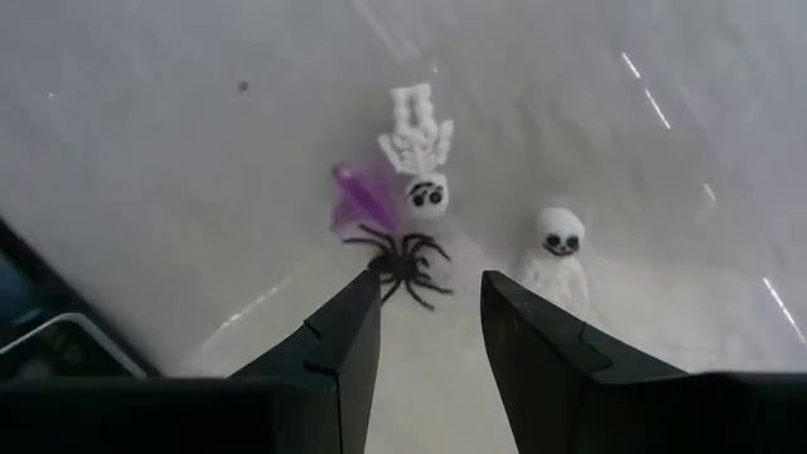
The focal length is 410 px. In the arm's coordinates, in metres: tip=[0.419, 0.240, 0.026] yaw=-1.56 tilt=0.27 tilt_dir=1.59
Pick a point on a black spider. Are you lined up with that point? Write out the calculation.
Black spider: pixel (402, 262)
Spot straight below the gripper: (452, 266)
Error right in the image ≈ -0.015 m
Error up in the image ≈ -0.001 m
Image right, in the arm's axes = (cos(yaw), sin(yaw)) = (cos(-1.56), sin(-1.56)) = (0.011, -1.000)
Image up, in the arm's axes = (-sin(yaw), cos(yaw)) = (1.000, 0.011)
Move = error right × image right + error up × image up = -0.015 × (0.011, -1.000) + (-0.001) × (1.000, 0.011) = (-0.001, 0.015) m
New position = tip + move = (0.419, 0.240) + (-0.001, 0.015) = (0.418, 0.255) m
Distance to move = √((-0.001)² + 0.015²) = 0.015 m
Lined up (within 0.02 m)? 0.015 < 0.02, so yes
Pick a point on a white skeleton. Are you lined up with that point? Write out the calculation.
White skeleton: pixel (416, 143)
Spot straight below the gripper: (452, 266)
Error right in the image ≈ -0.011 m
Error up in the image ≈ 0.037 m
Image right, in the arm's axes = (cos(yaw), sin(yaw)) = (cos(-1.56), sin(-1.56)) = (0.011, -1.000)
Image up, in the arm's axes = (-sin(yaw), cos(yaw)) = (1.000, 0.011)
Move = error right × image right + error up × image up = -0.011 × (0.011, -1.000) + 0.037 × (1.000, 0.011) = (0.037, 0.011) m
New position = tip + move = (0.419, 0.240) + (0.037, 0.011) = (0.456, 0.251) m
Distance to move = √(0.037² + 0.011²) = 0.039 m
Lined up (within 0.02 m)? 0.039 ≥ 0.02, so no
